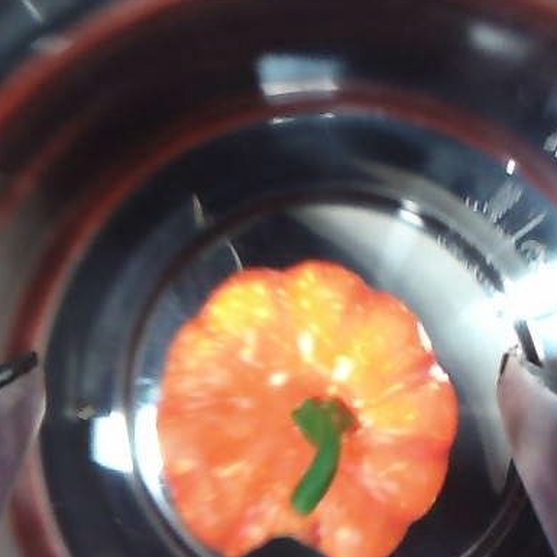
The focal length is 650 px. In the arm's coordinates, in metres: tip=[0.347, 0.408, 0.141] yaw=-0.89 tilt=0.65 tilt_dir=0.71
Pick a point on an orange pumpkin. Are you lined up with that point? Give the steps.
Orange pumpkin: at (249, 392)
Where the gripper would land, going straight down: (273, 374)
Offset right in the image ≈ -0.005 m
Offset up in the image ≈ -0.004 m
Image right, in the arm's axes = (cos(yaw), sin(yaw)) = (cos(-0.89), sin(-0.89)) = (0.629, -0.777)
Image up, in the arm's axes = (-sin(yaw), cos(yaw)) = (0.777, 0.629)
Move = offset right × image right + offset up × image up = -0.005 × (0.629, -0.777) + (-0.004) × (0.777, 0.629) = (-0.006, 0.001) m
New position = tip + move = (0.347, 0.408) + (-0.006, 0.001) = (0.341, 0.409) m
Length of the move = √((-0.006)² + 0.001²) = 0.006 m
Lined up (within 0.02 m)? 0.006 < 0.02, so yes
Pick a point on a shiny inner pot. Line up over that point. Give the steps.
Shiny inner pot: at (277, 116)
Where the gripper would land, going straight down: (273, 374)
Offset right in the image ≈ 0.000 m
Offset up in the image ≈ 0.086 m
Image right, in the arm's axes = (cos(yaw), sin(yaw)) = (cos(-0.89), sin(-0.89)) = (0.629, -0.777)
Image up, in the arm's axes = (-sin(yaw), cos(yaw)) = (0.777, 0.629)
Move = offset right × image right + offset up × image up = 0.000 × (0.629, -0.777) + 0.086 × (0.777, 0.629) = (0.067, 0.054) m
New position = tip + move = (0.347, 0.408) + (0.067, 0.054) = (0.414, 0.462) m
Length of the move = √(0.067² + 0.054²) = 0.086 m
Lined up already (within 0.02 m)? 0.086 ≥ 0.02, so no
